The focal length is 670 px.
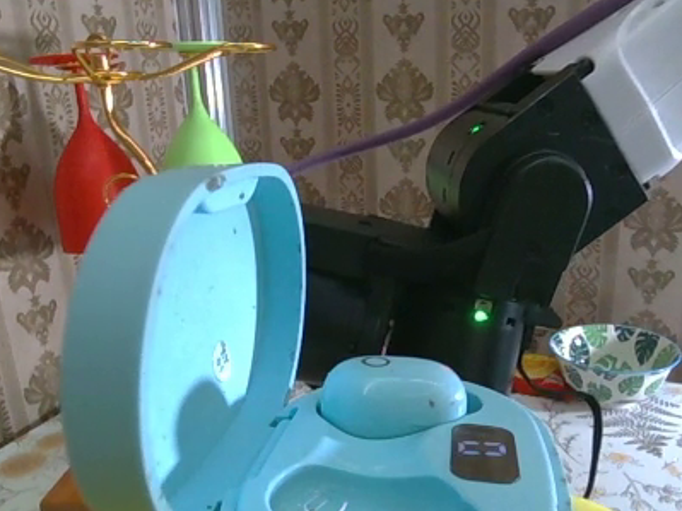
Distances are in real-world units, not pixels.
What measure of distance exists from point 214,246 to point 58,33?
2.228 ft

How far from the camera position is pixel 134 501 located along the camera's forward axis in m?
0.064

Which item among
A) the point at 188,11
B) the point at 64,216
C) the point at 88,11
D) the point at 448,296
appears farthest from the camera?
the point at 188,11

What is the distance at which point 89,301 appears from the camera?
6.2 cm

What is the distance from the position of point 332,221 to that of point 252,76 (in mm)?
629

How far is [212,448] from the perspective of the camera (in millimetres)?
88

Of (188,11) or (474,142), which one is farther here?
(188,11)

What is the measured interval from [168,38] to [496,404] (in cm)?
80.9

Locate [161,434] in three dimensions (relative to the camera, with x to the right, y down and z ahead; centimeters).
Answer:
(-2.0, 2.0, 7.6)

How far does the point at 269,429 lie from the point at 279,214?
0.032m

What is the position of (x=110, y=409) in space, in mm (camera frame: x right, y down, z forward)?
(-21, 14, 60)

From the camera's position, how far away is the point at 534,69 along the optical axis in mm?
269

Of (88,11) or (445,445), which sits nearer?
(445,445)

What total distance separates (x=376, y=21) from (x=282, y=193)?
0.715m

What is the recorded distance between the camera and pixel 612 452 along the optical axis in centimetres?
54.5

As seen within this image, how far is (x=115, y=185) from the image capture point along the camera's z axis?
0.607 metres

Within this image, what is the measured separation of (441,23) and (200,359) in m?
0.712

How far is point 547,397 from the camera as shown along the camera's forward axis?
64.5 centimetres

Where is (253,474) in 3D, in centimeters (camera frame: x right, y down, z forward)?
(-1.0, 2.6, 7.8)

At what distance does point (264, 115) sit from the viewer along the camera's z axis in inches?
33.63

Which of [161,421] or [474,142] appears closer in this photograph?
[161,421]

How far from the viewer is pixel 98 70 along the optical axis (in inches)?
19.39

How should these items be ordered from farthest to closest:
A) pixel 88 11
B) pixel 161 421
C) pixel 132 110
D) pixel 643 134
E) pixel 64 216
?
1. pixel 132 110
2. pixel 88 11
3. pixel 64 216
4. pixel 643 134
5. pixel 161 421
